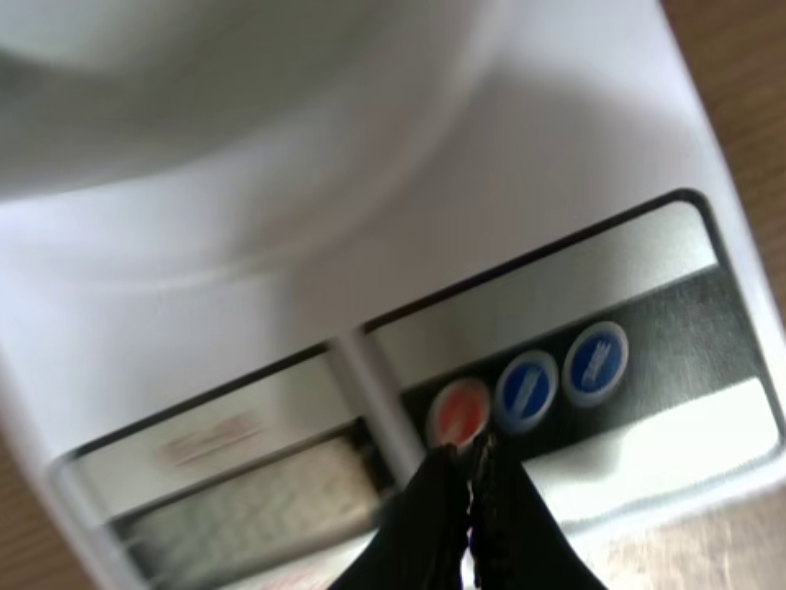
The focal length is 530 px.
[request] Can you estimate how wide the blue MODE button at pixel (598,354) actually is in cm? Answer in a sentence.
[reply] The estimated width of the blue MODE button at pixel (598,354) is 1.1 cm.
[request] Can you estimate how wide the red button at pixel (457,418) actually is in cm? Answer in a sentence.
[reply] The estimated width of the red button at pixel (457,418) is 1.1 cm.
